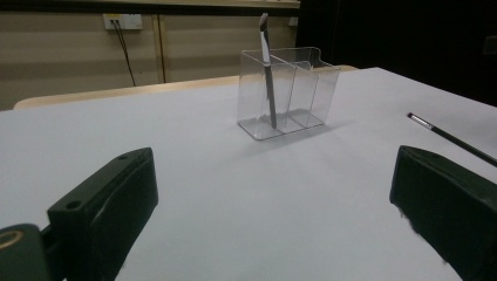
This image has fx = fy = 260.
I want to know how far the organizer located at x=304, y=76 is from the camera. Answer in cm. roughly 31.2 centimetres
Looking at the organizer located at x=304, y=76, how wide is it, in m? roughly 0.132 metres
